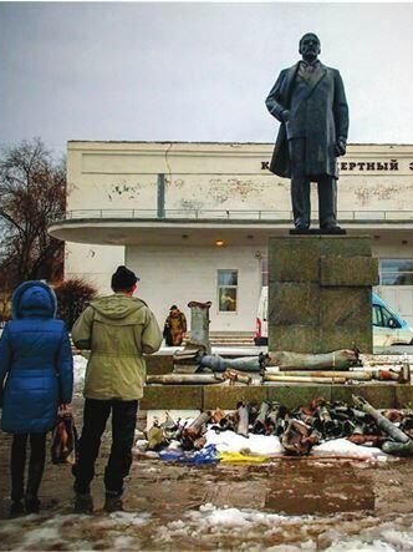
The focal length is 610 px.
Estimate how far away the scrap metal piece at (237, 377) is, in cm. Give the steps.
Edge pixels: (223, 375), (252, 379)
Actual size ≈ 33.8 cm
Apparent size = √((252 - 223)² + (379 - 375)²) = 29 px
Distance from the camera = focal length × actual size / apparent size = 610 × 33.8 / 29 = 711.0 cm
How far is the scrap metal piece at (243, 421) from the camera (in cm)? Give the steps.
Edge pixels: (242, 401), (242, 435)
Actual size ≈ 35.3 cm
Apparent size = 435 - 401 = 34 px
Distance from the camera = focal length × actual size / apparent size = 610 × 35.3 / 34 = 633.3 cm
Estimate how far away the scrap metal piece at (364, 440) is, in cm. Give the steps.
Edge pixels: (347, 437), (384, 441)
Actual size ≈ 35.8 cm
Apparent size = √((384 - 347)² + (441 - 437)²) = 37 px
Distance from the camera = focal length × actual size / apparent size = 610 × 35.8 / 37 = 590.2 cm
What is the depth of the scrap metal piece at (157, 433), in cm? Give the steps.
Edge pixels: (154, 420), (159, 449)
Actual size ≈ 29.1 cm
Apparent size = √((159 - 154)² + (449 - 420)²) = 29 px
Distance from the camera = focal length × actual size / apparent size = 610 × 29.1 / 29 = 612.1 cm
